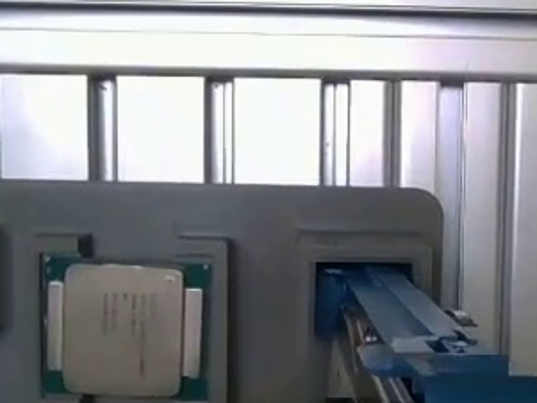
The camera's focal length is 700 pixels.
What depth does the camera see the pale square chip at (120, 307) at in millimetres? 219
how wide would u say the pale square chip at (120, 307) is
In millimetres, please. 37
